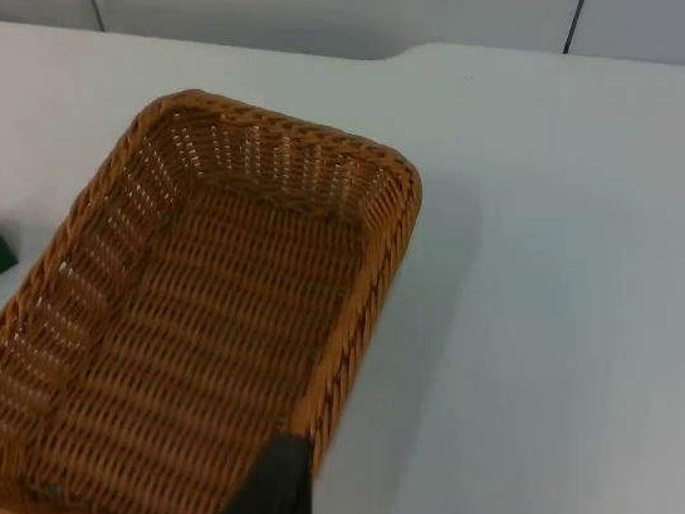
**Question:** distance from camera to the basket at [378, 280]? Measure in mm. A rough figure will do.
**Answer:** Roughly 441 millimetres.

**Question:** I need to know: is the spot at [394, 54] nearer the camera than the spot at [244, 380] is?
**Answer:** No

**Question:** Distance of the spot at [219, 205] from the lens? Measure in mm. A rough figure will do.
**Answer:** Maybe 532 millimetres.

